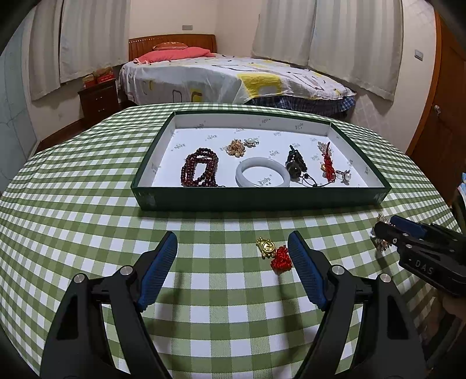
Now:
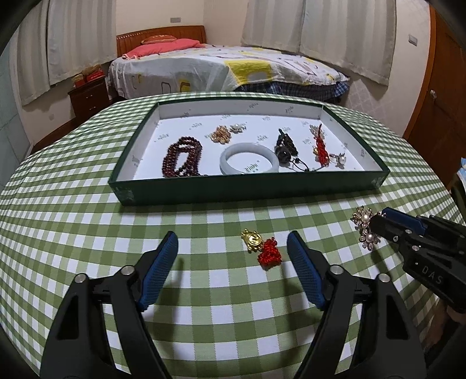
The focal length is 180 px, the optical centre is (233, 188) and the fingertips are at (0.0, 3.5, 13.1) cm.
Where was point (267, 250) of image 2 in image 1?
[280, 257]
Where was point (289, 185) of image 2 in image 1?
[299, 199]
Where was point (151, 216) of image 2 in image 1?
[171, 221]
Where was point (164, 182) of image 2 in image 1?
[187, 191]
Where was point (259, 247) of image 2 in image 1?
[272, 253]
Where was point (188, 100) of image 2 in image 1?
[203, 111]
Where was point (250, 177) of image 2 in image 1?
[264, 190]
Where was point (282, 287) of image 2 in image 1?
[292, 290]
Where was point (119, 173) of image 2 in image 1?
[140, 179]
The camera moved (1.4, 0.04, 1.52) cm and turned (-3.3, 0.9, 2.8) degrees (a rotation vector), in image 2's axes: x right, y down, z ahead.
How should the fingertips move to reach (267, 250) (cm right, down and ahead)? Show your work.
Match in image 1: (280, 257)
Lens distortion: too large to triangulate
Depth ≈ 13.0 cm
Right of the camera ≈ 2.6 cm
Down from the camera ≈ 4.8 cm
Offset = (right, down, depth) - fingertips = (2.6, 4.8, 13.0) - (0.0, 3.5, 13.1) = (2.6, 1.3, -0.1) cm
Would closing now pinch that exact spot? maybe
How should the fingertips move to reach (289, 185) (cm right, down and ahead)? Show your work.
Match in image 1: (299, 199)
Lens distortion: small
With the camera's turn undone = (299, 199) rotated by (3.3, -0.9, -2.8) degrees = (296, 185)
Shift in x = 296 - 289 = 7 px, too small to triangulate
Depth ≈ 16.6 cm
Right of the camera ≈ 5.4 cm
Down from the camera ≈ -0.3 cm
Offset = (right, down, depth) - fingertips = (5.4, -0.3, 16.6) - (0.0, 3.5, 13.1) = (5.4, -3.8, 3.5) cm
Would closing now pinch that exact spot? no
